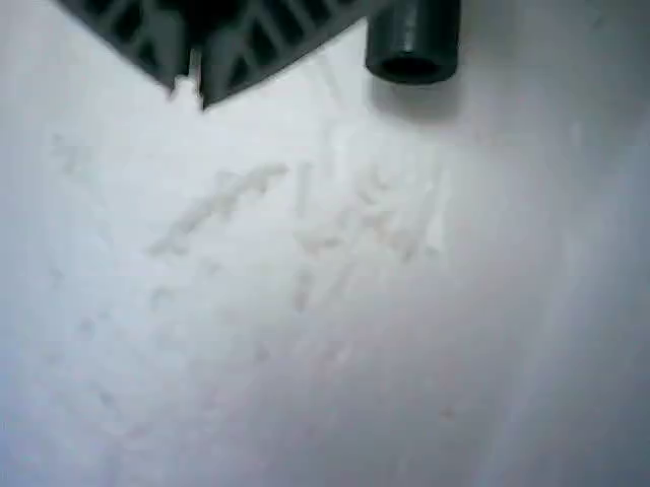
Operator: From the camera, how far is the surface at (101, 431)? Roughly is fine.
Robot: 194 mm.
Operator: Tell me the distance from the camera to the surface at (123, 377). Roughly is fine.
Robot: 193 mm.
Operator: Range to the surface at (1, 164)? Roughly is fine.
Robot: 177 mm.
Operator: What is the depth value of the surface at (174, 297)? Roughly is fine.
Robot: 193 mm.
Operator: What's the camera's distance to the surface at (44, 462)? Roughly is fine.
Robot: 192 mm.
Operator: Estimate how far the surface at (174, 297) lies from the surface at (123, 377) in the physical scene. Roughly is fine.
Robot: 40 mm.
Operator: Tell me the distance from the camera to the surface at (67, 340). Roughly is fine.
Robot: 187 mm.
